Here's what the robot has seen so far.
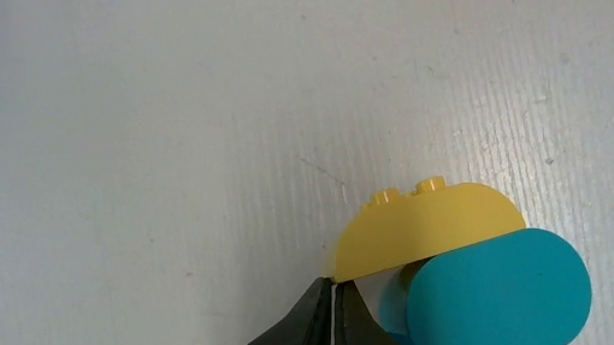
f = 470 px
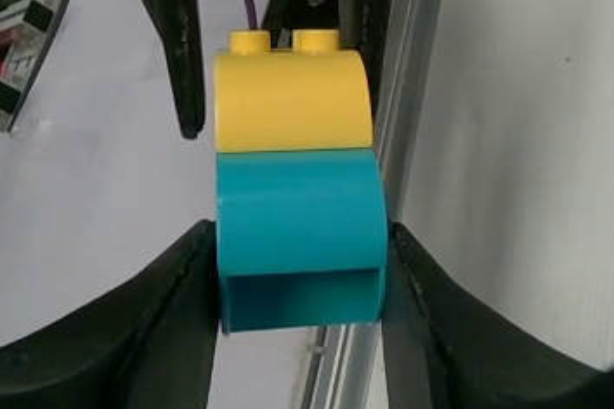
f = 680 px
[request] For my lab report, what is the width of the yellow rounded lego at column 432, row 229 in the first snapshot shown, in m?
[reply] 0.020 m
